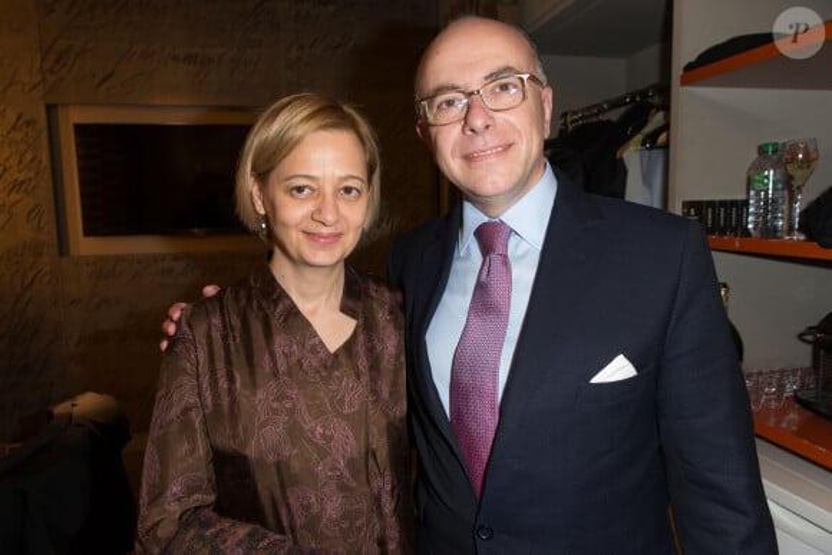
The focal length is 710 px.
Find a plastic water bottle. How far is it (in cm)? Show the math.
Position in the image: (768, 194)
Opposite edges: (768, 142), (768, 237)
Apparent span = 237 - 142 = 95 px
Actual span ≈ 17.6 cm
Depth = focal length × actual span / apparent span = 710 × 17.6 / 95 = 131.5 cm
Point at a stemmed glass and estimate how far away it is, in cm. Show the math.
Position in the image: (799, 177)
Opposite edges: (793, 240), (802, 139)
Apparent span = √((802 - 793)² + (240 - 139)²) = 101 px
Actual span ≈ 18.2 cm
Depth = focal length × actual span / apparent span = 710 × 18.2 / 101 = 127.9 cm
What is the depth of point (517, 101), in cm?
105.3
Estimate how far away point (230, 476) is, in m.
1.003
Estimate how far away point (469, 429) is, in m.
1.001
